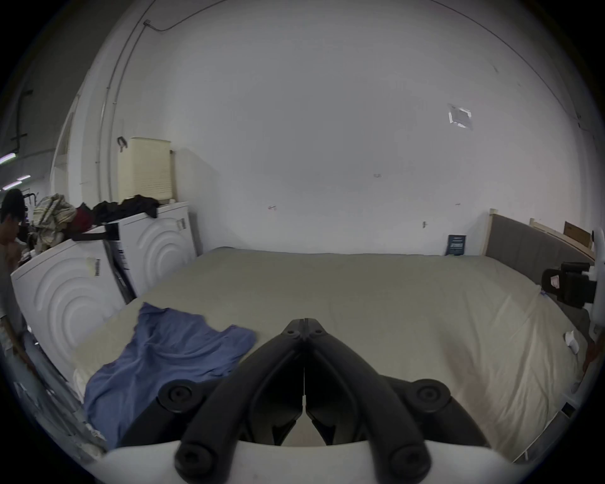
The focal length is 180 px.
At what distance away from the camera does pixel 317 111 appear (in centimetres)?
89.8

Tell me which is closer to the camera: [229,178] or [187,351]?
[187,351]

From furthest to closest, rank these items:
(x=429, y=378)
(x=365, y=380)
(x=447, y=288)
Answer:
(x=447, y=288) → (x=429, y=378) → (x=365, y=380)

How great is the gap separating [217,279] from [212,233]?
62.2cm

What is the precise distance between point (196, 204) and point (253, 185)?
1.718ft

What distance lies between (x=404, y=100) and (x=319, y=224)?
1009mm

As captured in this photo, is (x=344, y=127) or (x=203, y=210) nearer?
(x=344, y=127)

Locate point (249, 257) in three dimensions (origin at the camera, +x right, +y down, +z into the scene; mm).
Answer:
(-315, 85, 1031)

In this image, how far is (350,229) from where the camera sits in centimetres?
107.5

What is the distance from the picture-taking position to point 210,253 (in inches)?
43.75

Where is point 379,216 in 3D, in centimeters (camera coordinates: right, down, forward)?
(46.9, -15.8, 102.3)

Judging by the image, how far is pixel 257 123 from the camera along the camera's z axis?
97.4 cm

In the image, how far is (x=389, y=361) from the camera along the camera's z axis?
0.34 meters

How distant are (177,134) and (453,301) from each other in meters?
2.05

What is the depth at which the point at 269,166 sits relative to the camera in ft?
3.45

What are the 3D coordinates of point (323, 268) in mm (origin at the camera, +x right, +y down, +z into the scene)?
(101, 127, 866)

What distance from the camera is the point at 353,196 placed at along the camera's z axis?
3.340 feet

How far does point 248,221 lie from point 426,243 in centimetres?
121.1

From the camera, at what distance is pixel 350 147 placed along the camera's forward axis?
93.7cm

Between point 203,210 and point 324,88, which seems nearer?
point 324,88

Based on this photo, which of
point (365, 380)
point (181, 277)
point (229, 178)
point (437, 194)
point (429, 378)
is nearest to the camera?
point (365, 380)

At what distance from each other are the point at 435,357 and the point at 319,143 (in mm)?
1123

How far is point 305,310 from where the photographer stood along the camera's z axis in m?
0.57
